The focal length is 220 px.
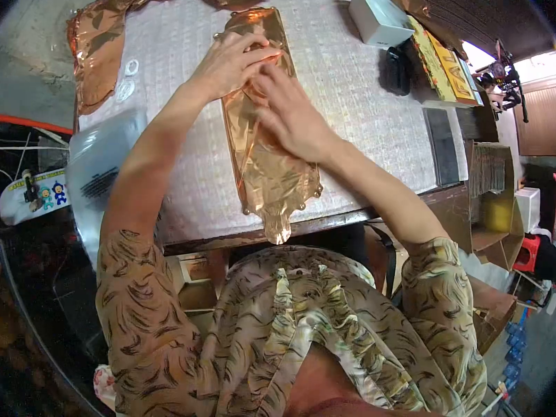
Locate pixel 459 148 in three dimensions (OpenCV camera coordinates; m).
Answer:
(0.411, -0.134, 0.340)

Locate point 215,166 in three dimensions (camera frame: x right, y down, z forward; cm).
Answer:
(-10.2, -6.9, 33.5)

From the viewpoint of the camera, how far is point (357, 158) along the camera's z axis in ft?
0.93

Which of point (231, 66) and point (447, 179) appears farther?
point (447, 179)

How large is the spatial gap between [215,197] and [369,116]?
1.007ft

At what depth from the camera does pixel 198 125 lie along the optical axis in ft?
1.07

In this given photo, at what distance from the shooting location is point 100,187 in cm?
29.9

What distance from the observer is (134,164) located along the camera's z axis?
0.23m

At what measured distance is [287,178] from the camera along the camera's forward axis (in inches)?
13.41

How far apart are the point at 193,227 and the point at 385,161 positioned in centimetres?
35.4

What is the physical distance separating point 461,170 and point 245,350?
0.53m

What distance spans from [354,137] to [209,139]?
24.6 centimetres

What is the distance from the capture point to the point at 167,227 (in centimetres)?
33.5

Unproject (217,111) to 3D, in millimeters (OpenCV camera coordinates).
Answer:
(-102, -166, 329)

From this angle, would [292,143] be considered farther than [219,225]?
No

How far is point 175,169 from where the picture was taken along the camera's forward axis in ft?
1.09

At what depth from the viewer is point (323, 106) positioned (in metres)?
0.34

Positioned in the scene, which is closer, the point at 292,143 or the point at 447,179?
the point at 292,143

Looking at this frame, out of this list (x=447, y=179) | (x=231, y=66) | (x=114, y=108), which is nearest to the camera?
(x=231, y=66)

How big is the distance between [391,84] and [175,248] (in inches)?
20.06

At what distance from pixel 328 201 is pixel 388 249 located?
1.165 ft

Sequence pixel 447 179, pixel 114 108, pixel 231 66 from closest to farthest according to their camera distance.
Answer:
pixel 231 66 < pixel 114 108 < pixel 447 179

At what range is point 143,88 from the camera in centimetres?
31.0
